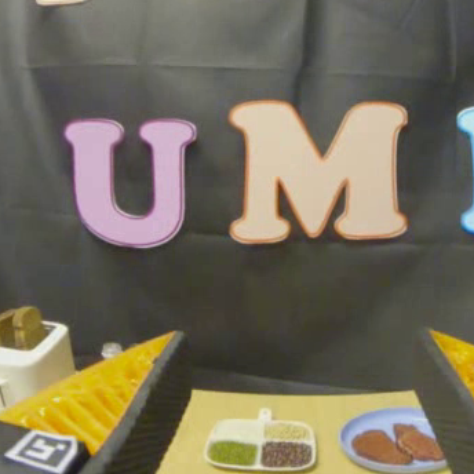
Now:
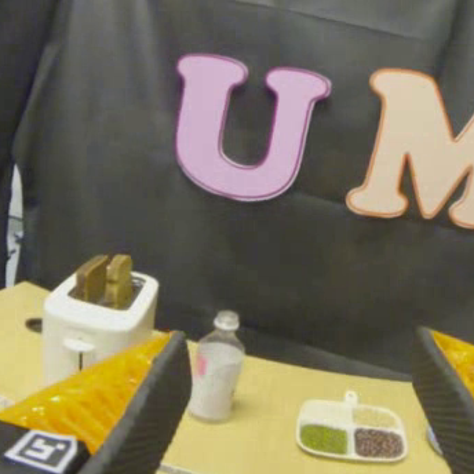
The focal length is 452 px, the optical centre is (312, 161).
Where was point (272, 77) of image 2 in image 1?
[144, 131]
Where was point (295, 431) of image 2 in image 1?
[204, 449]
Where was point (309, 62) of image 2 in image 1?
[175, 111]
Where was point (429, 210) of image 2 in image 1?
[313, 228]
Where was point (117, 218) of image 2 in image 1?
[40, 280]
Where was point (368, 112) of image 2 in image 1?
[234, 147]
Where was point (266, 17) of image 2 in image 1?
[132, 75]
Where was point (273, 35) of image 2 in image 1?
[141, 90]
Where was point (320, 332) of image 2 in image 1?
[243, 360]
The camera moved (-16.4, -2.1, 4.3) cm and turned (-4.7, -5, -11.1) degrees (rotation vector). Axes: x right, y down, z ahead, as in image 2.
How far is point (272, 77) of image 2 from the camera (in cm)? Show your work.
Match in image 1: (144, 131)
Lens distortion: too large to triangulate
Estimated depth ≈ 88.3 cm
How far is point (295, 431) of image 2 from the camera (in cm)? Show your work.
Match in image 1: (204, 449)
Lens distortion: too large to triangulate
Estimated depth ≈ 52.0 cm
